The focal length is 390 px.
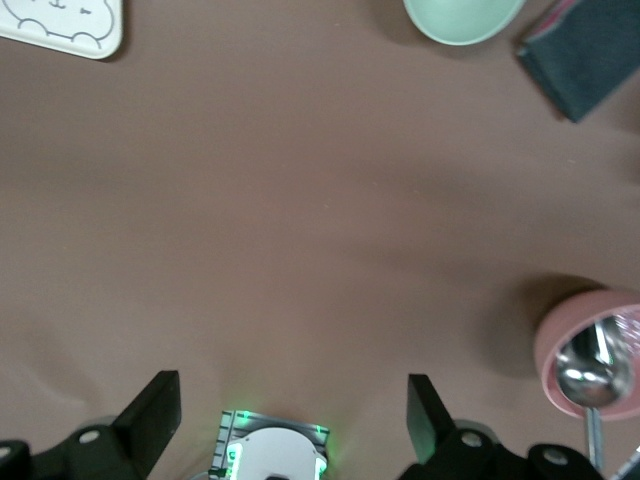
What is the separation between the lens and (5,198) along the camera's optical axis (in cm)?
51.3

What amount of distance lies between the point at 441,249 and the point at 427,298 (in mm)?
82

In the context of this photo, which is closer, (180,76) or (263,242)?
(180,76)

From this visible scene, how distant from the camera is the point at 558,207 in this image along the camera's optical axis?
513 millimetres

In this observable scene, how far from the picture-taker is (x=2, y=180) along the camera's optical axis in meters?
0.502

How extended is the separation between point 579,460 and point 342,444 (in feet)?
2.293

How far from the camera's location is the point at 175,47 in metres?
0.435

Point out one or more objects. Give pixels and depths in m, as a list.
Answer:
- tray (60, 25): 0.423 m

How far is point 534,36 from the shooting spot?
0.408 metres

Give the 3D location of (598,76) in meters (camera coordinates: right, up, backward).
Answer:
(0.309, 0.185, -0.429)

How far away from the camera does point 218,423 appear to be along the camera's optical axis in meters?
0.692

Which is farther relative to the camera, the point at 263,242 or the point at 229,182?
the point at 263,242

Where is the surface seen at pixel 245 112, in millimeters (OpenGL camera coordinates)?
(-93, 155, -465)

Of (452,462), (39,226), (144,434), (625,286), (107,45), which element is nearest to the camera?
(452,462)

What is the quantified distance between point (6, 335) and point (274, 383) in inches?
17.07

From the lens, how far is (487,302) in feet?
1.895

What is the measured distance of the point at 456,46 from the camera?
0.433 meters

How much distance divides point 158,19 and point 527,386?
0.755 metres
